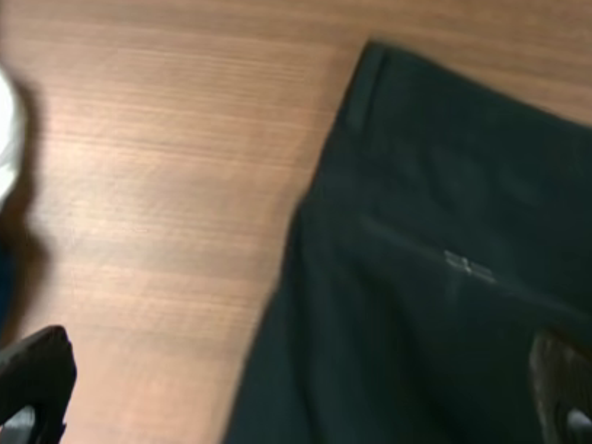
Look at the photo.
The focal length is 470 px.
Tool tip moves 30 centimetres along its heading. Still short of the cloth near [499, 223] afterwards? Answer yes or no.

No.

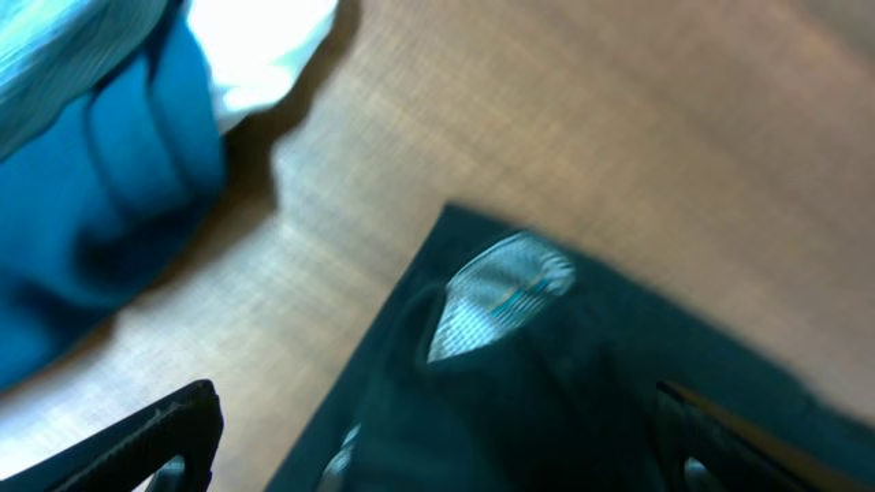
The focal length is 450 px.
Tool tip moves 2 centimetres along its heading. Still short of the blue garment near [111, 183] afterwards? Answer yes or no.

Yes.

